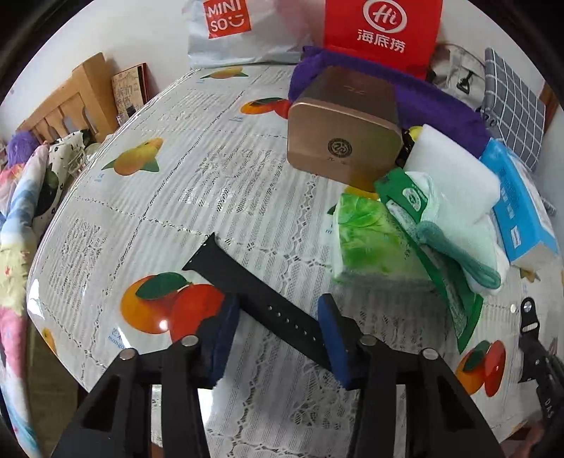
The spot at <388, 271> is 1.0 inches above the table.
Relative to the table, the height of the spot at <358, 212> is 1.1 inches.
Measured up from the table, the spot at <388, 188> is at 1.7 inches.
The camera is 5.0 inches above the table.
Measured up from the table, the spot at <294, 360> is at 0.0 inches.
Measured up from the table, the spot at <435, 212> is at 1.9 inches.
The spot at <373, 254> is 1.0 inches above the table.
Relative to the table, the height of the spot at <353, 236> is 1.1 inches.
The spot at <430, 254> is 1.5 inches above the table.
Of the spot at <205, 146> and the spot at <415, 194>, the spot at <415, 194> is higher.
